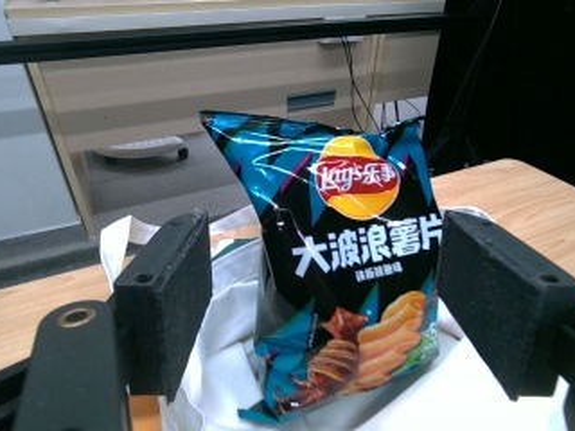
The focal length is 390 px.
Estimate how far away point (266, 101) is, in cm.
143.1
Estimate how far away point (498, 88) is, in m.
1.358
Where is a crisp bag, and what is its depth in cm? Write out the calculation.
Position in the image: (335, 182)
Edge pixels: (315, 123), (350, 393)
Apparent size = sqrt((350 - 315)**2 + (393 - 123)**2) = 272 px
True size ~ 17.5 cm
Depth = focal length * true size / apparent size = 390 * 17.5 / 272 = 25.1 cm
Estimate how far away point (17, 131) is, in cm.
110.1
